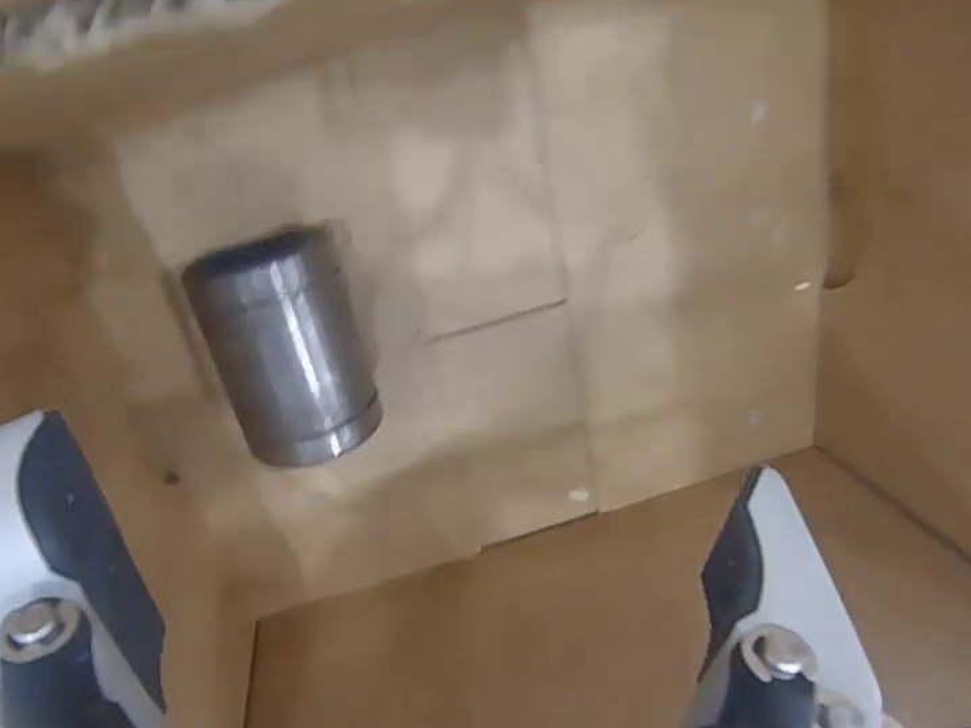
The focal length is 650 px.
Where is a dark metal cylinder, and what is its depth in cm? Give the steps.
Pixel: (280, 347)
Edge pixels: (218, 374), (358, 327)
Span in the image = √((358 − 218)² + (374 − 327)²) = 148 px
Physical span ≈ 4.8 cm
Depth = focal length × physical span ÷ span in the image = 650 × 4.8 ÷ 148 = 21.1 cm
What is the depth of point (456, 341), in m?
0.27
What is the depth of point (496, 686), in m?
0.25
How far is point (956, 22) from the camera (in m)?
0.18
